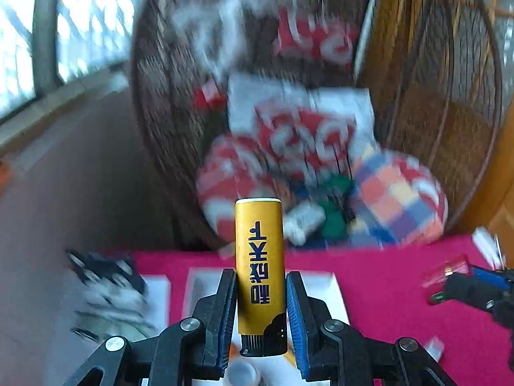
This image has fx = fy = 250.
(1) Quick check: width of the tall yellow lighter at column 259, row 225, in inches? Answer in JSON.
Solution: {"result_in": 0.9}
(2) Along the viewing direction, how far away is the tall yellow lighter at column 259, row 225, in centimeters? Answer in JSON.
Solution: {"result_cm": 11.5}
